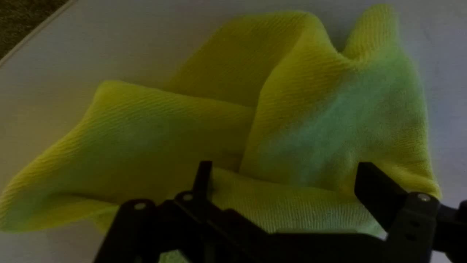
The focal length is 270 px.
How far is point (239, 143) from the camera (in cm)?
16.6
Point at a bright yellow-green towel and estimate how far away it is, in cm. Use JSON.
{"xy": [287, 109], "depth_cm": 13.6}
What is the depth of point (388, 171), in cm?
16.9
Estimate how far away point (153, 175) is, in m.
0.172
